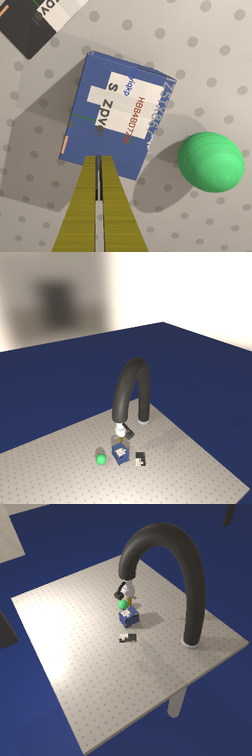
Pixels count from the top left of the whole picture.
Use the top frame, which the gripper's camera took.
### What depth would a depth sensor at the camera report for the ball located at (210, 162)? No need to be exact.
196 mm

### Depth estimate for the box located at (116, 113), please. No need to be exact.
152 mm

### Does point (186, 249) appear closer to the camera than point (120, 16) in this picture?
no

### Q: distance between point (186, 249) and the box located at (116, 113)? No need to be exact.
241 mm

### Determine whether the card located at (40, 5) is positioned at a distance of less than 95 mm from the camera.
no

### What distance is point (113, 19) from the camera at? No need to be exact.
188 mm

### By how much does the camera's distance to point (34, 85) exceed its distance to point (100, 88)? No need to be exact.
60 mm

